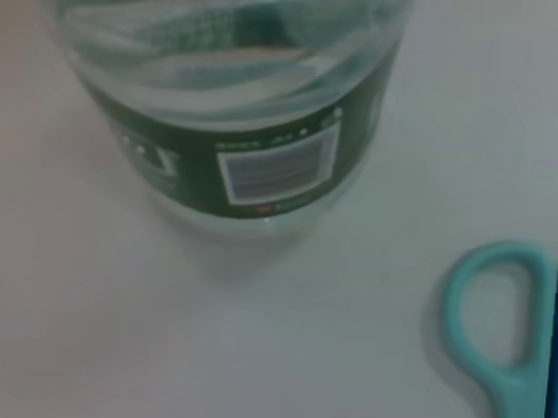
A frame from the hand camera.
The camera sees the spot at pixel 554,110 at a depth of 21 centimetres.
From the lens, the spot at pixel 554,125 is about 21 centimetres away.
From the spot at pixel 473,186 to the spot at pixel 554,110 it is 3 centimetres.
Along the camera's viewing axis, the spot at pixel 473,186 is 21 centimetres out.
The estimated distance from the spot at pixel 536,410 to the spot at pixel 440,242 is 5 centimetres.
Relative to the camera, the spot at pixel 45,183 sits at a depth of 21 centimetres.
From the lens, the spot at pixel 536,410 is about 19 centimetres away.
